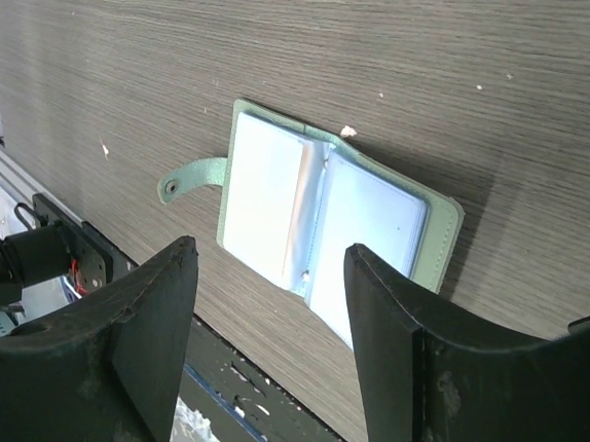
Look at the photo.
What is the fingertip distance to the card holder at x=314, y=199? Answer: 0.096m
